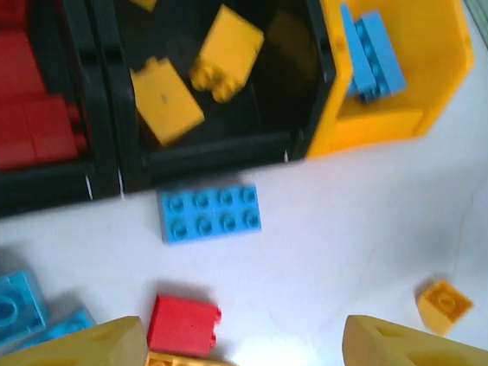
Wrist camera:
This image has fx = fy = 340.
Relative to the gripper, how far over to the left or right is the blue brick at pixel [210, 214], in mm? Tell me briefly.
Around 20 millimetres left.
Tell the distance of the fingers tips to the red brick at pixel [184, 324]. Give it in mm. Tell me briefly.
127 millimetres in a straight line.
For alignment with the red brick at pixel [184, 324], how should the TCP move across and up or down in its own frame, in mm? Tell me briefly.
Shift 35 millimetres left and 85 millimetres down.
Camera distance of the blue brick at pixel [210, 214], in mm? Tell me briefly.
About 216 millimetres.
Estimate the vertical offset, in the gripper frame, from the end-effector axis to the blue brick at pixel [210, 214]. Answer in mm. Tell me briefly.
The gripper should go 26 millimetres down.
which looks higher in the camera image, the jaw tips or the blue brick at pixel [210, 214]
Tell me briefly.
The blue brick at pixel [210, 214] is higher in the camera image.
